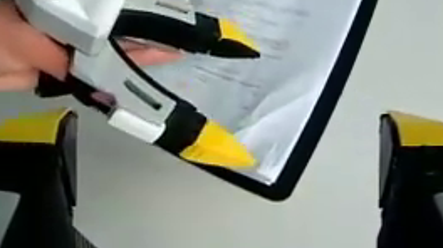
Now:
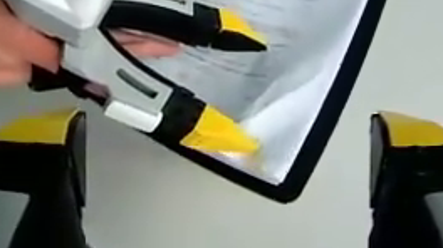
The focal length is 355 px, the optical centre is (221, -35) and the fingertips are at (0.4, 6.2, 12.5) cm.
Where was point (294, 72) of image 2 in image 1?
[286, 88]
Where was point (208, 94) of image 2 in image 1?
[208, 106]
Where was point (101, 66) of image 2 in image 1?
[108, 74]
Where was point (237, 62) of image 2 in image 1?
[232, 70]
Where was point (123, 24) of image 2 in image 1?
[129, 32]
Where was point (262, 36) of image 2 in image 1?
[257, 44]
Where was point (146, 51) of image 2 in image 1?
[148, 58]
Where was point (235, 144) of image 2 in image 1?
[232, 157]
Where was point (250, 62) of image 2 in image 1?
[245, 71]
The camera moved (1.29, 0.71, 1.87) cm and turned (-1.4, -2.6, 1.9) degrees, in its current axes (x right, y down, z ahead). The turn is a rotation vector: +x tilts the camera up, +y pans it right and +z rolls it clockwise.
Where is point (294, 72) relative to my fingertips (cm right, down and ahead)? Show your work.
In image 1: (286, 88)
Lens distortion: small
Corrected for the turn = (286, 88) rotated by (1.4, 2.6, -1.9) degrees = (306, 77)
Parallax in x = 306 - 294 = 12 px
Pixels from centre = 306 - 221 = 85 px
Depth = (focal length * move right - pixels from centre * move ahead) / parallax = (355 * 1.29 - 85 * 1.87) / 12 = (457.95 - 158.95) / 12 = 299 / 12 = 24.9 cm
Right of the camera ~ 5.4 cm
Down from the camera ~ 7.9 cm
From the fingertips = (right, down, depth) - fingertips = (5.4, 7.9, 24.9) - (0.4, 6.2, 12.5) = (5.0, 1.7, 12.4) cm
Is that point where the fingertips would close? no
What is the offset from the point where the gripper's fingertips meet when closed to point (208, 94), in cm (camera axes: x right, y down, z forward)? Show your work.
In image 1: (208, 106)
Lens distortion: too large to triangulate
Estimated depth ~ 25.7 cm
Right of the camera ~ -0.9 cm
Down from the camera ~ 9.9 cm
From the fingertips = (right, down, depth) - fingertips = (-0.9, 9.9, 25.7) - (0.4, 6.2, 12.5) = (-1.3, 3.7, 13.2) cm
Is that point where the fingertips would close? no
